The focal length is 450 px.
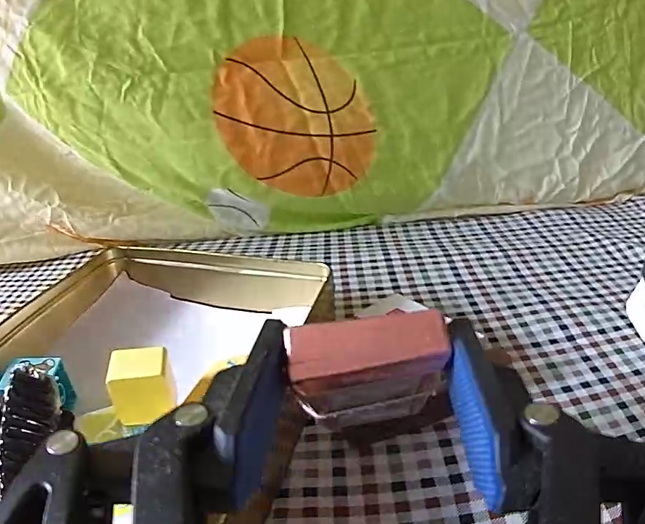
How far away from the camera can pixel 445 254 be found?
406 mm

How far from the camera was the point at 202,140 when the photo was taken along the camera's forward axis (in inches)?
15.53

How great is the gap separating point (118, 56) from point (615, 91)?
1.796 ft

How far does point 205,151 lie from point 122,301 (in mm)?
161

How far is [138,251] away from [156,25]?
0.20 metres

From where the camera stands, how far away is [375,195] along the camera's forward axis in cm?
44.4

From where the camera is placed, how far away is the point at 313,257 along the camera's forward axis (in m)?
0.42

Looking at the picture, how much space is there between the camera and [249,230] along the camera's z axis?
468 millimetres

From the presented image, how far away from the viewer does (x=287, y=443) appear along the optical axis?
0.668 ft

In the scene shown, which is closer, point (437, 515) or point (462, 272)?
point (437, 515)

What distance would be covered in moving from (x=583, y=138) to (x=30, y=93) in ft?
2.01

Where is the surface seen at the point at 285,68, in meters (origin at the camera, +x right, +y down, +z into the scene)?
(-0.037, -0.175, 0.376)

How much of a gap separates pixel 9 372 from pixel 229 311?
171 millimetres

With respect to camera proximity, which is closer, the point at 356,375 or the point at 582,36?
the point at 356,375

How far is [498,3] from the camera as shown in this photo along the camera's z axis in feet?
1.20

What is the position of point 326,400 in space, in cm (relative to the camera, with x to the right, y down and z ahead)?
(0.1, 3.8, 11.8)

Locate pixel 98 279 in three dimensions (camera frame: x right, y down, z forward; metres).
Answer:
(-0.183, 0.018, 0.330)

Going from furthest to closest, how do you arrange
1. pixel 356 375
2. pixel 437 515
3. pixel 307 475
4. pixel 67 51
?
1. pixel 67 51
2. pixel 307 475
3. pixel 437 515
4. pixel 356 375

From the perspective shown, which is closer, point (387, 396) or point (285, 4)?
point (387, 396)

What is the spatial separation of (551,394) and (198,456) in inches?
8.72

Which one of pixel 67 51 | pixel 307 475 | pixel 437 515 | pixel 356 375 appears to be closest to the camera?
pixel 356 375

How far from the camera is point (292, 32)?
362 mm

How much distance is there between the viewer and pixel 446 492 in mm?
181
